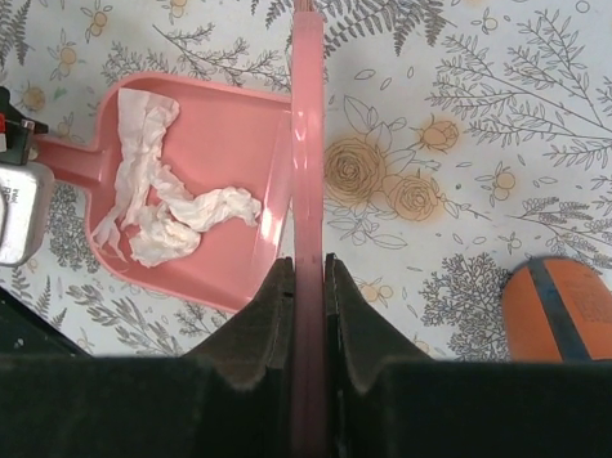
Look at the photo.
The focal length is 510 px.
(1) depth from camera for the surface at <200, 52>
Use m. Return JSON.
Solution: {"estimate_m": 0.316}
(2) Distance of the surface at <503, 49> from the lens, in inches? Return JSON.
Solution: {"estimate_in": 10.4}
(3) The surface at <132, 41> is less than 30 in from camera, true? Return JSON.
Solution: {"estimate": true}
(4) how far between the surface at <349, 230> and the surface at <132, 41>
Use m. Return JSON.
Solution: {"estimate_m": 0.189}
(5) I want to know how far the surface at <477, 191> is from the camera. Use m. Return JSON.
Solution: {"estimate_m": 0.286}
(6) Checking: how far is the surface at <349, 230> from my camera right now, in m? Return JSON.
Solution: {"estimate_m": 0.314}
